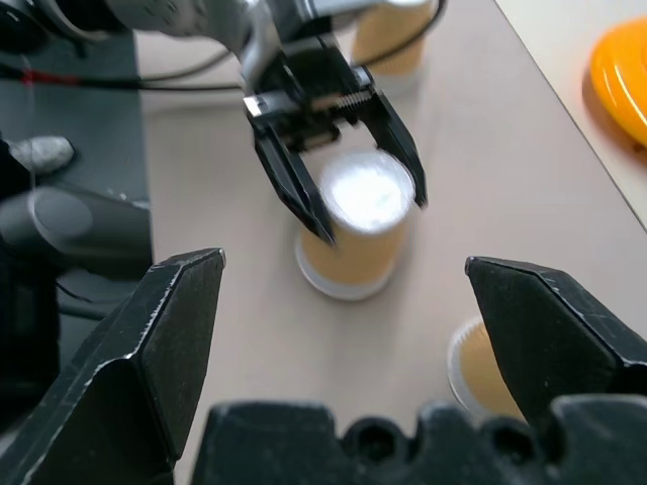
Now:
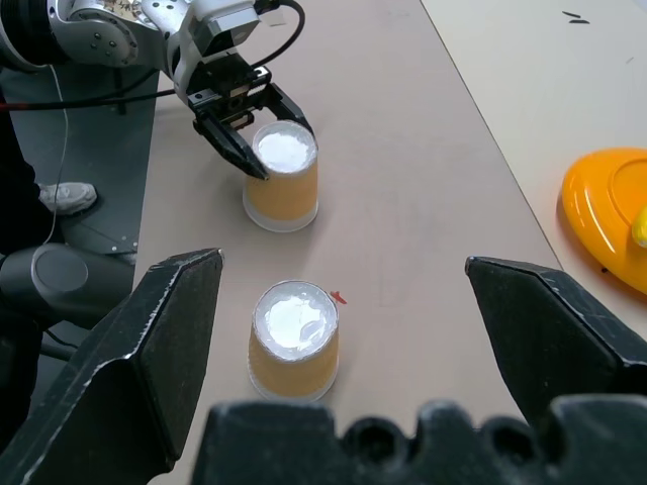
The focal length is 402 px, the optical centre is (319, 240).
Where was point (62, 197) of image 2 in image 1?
[36, 154]
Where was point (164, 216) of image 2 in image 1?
[171, 136]
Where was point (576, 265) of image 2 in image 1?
[608, 148]
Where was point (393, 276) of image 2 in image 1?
hidden
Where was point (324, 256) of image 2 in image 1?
hidden
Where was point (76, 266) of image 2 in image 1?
[78, 208]
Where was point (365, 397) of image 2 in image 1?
[413, 296]
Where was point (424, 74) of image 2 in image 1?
out of view
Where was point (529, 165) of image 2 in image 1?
[549, 51]
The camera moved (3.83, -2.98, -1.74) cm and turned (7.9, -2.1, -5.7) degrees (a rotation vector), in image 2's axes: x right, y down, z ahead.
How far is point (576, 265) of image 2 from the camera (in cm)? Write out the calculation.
In image 1: (608, 148)
Lens distortion: small
Without the rotation = (608, 148) rotated by (-7.9, 2.1, 5.7) degrees = (631, 233)
Parallax in x = 631 - 576 = 55 px
Pixels from centre = 631 - 319 = 312 px
Depth = (focal length * move right - pixels from centre * move ahead) / parallax = (402 * 3.83 - 312 * (-1.74)) / 55 = (1539.66 - (-542.88)) / 55 = 2082.54 / 55 = 37.9 cm
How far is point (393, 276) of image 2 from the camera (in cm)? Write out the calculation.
In image 1: hidden, so can't triangulate
Estimated depth ≈ 35.9 cm
